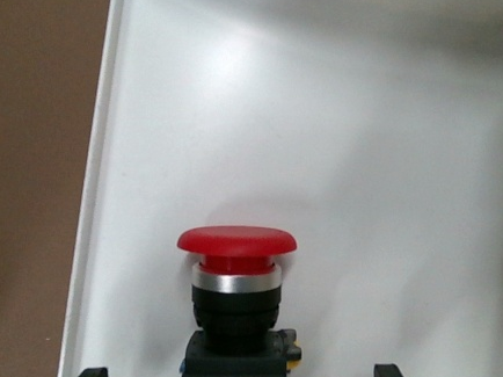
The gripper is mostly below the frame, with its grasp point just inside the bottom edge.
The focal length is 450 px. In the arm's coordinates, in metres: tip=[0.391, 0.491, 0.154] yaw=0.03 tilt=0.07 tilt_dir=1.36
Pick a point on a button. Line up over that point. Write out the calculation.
Button: pixel (235, 341)
Where the gripper would land: (241, 373)
Offset right in the image ≈ 0.000 m
Offset up in the image ≈ 0.021 m
Image right, in the arm's axes = (cos(yaw), sin(yaw)) = (cos(0.03), sin(0.03)) = (1.000, 0.030)
Image up, in the arm's axes = (-sin(yaw), cos(yaw)) = (-0.030, 1.000)
Move = offset right × image right + offset up × image up = 0.000 × (1.000, 0.030) + 0.021 × (-0.030, 1.000) = (-0.001, 0.021) m
Target = tip + move = (0.391, 0.491) + (-0.001, 0.021) = (0.390, 0.512) m
Distance to move = √((-0.001)² + 0.021²) = 0.021 m
Already lined up (within 0.02 m)? 0.021 ≥ 0.02, so no
